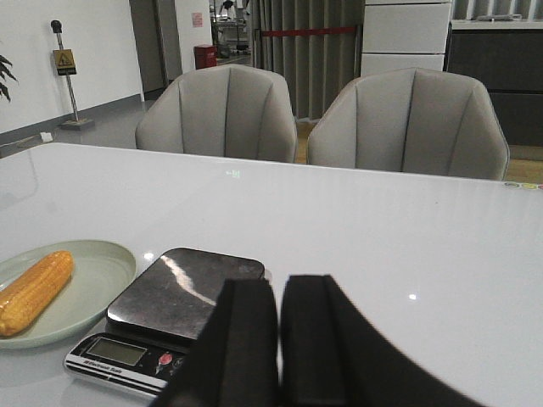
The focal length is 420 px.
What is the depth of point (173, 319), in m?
0.41
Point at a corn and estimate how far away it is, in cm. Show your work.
Pixel: (23, 300)
Endpoints: (20, 276), (45, 306)
Size in pixels = √((45 − 20)² + (306 − 276)²) = 39 px
Actual size ≈ 4.4 cm
Distance from the camera = focal length × actual size ÷ size in pixels = 420 × 4.4 ÷ 39 = 47.4 cm
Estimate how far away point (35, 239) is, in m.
0.65
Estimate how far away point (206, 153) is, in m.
1.29
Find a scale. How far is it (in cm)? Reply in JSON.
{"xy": [159, 315], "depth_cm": 42.0}
